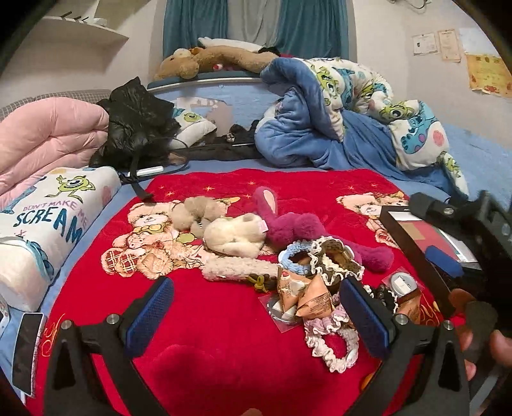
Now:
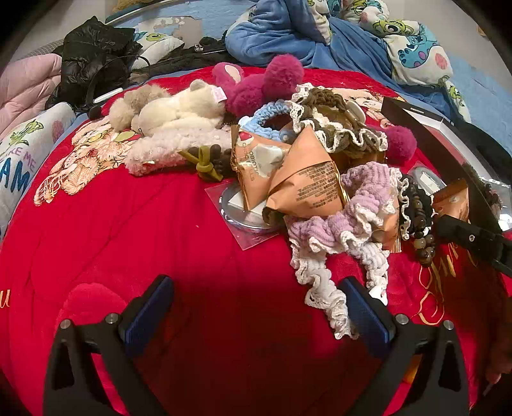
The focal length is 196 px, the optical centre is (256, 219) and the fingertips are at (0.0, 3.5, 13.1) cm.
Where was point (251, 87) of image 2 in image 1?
[286, 228]
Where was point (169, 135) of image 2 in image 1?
[236, 262]
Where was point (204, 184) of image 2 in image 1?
[257, 294]
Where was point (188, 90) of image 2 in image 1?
[240, 219]
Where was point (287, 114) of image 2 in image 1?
[308, 252]
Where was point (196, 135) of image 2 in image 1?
[254, 265]
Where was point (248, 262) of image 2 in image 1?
[284, 339]
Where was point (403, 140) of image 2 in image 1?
[383, 258]
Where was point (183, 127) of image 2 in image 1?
[239, 251]
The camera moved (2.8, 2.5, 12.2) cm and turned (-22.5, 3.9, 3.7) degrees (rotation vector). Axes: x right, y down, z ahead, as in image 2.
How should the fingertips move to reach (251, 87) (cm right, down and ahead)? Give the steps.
Same point in image 1: (286, 228)
Lens distortion: too large to triangulate
Depth by eye ≈ 16.3 cm
Right of the camera ≈ -0.5 cm
Down from the camera ≈ -13.1 cm
From the fingertips = (right, down, depth) − fingertips = (-0.5, -13.1, 16.3) − (0.0, 3.5, 13.1) = (-0.5, -16.6, 3.2) cm
Between the fingers? no
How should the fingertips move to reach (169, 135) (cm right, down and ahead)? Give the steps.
Same point in image 1: (236, 262)
Lens distortion: too large to triangulate
Depth by eye ≈ 14.1 cm
Right of the camera ≈ -7.2 cm
Down from the camera ≈ -7.0 cm
From the fingertips = (right, down, depth) − fingertips = (-7.2, -7.0, 14.1) − (0.0, 3.5, 13.1) = (-7.2, -10.5, 1.0) cm
Between the fingers? no
